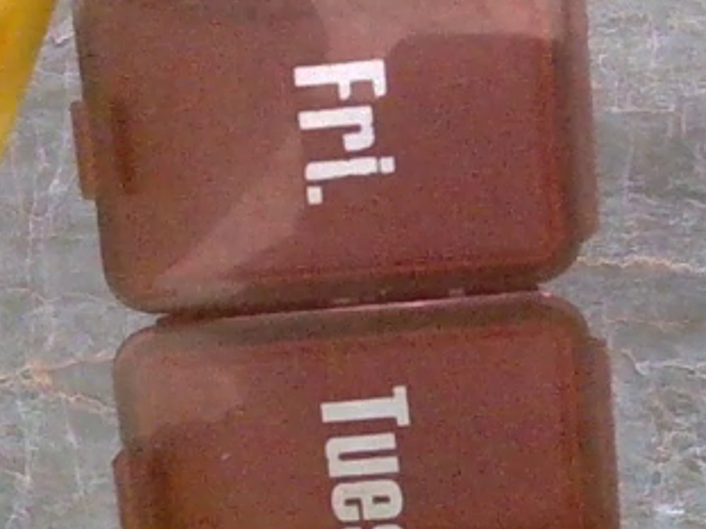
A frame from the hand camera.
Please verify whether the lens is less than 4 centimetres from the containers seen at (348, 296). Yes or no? no
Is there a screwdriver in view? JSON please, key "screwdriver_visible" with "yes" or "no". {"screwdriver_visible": "no"}
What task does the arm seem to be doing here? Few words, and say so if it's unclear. Unclear, maybe handling a pill organizer
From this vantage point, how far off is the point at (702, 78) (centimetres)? Approximately 18.0 centimetres.
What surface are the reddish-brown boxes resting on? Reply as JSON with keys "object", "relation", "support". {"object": "reddish-brown boxes", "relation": "on", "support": "grey marble-patterned surface"}
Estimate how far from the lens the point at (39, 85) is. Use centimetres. Its depth is about 27.2 centimetres.
